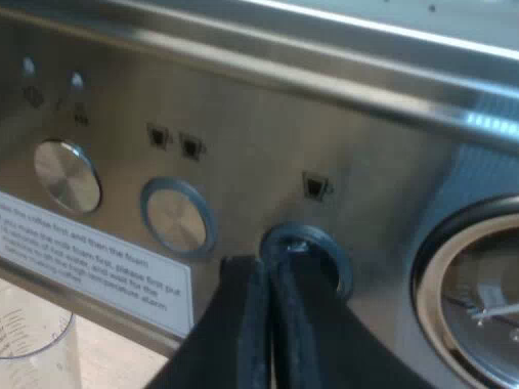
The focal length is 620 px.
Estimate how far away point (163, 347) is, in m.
0.160
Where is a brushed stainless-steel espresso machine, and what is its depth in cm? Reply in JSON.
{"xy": [337, 133], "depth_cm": 10.8}
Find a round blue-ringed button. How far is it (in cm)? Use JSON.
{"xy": [321, 251], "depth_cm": 12.1}
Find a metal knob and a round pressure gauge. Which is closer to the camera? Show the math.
Metal knob: pixel (68, 174), depth ≈ 14.5 cm
Round pressure gauge: pixel (511, 297), depth ≈ 10.9 cm
Depths: 10.9 < 14.5
Answer: round pressure gauge
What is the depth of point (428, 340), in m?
0.119
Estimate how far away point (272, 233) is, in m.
0.125
